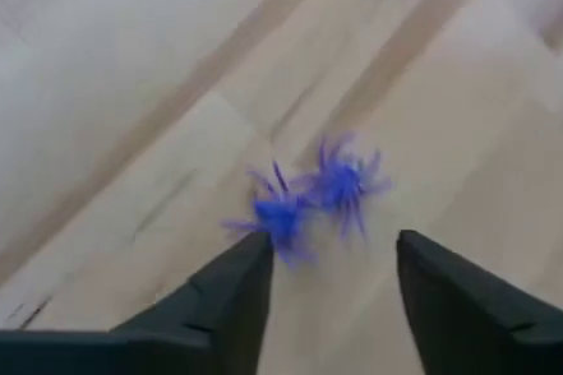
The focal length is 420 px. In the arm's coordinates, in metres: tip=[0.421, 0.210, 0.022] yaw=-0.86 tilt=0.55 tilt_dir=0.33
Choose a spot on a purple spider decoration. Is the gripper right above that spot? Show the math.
Purple spider decoration: at (282, 208)
Where the gripper would land: (313, 250)
Error right in the image ≈ -0.011 m
Error up in the image ≈ 0.013 m
Image right, in the arm's axes = (cos(yaw), sin(yaw)) = (cos(-0.86), sin(-0.86)) = (0.652, -0.758)
Image up, in the arm's axes = (-sin(yaw), cos(yaw)) = (0.758, 0.652)
Move = error right * image right + error up * image up = -0.011 * (0.652, -0.758) + 0.013 * (0.758, 0.652) = (0.003, 0.017) m
Target = tip + move = (0.421, 0.210) + (0.003, 0.017) = (0.424, 0.227) m
Length of the move = sqrt(0.003^2 + 0.017^2) = 0.017 m
Lined up (within 0.02 m)? 0.017 < 0.02, so yes
